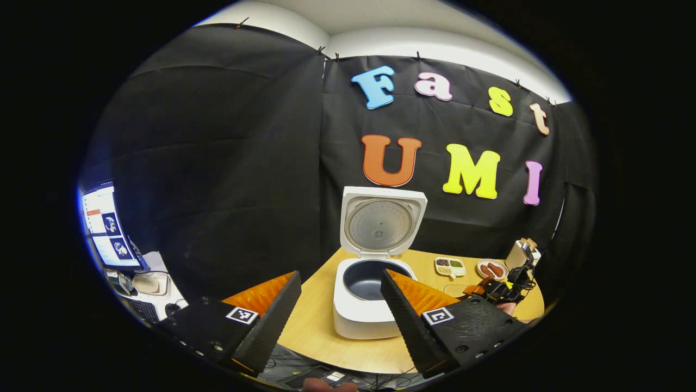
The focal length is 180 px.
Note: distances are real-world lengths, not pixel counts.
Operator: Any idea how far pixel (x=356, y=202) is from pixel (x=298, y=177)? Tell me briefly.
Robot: As the crow flies, pixel (x=356, y=202) to pixel (x=298, y=177) is 498 millimetres.
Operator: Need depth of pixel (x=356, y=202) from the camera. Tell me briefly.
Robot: Looking through the camera, pixel (x=356, y=202) is about 431 millimetres away.
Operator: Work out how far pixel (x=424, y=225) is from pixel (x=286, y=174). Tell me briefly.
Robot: The straight-line distance between pixel (x=424, y=225) and pixel (x=286, y=174) is 745 millimetres.
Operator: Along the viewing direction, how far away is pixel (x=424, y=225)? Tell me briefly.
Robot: Measured from the camera, pixel (x=424, y=225) is 815 millimetres away.
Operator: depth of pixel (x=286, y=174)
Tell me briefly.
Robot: The distance from the camera to pixel (x=286, y=174) is 780 millimetres.
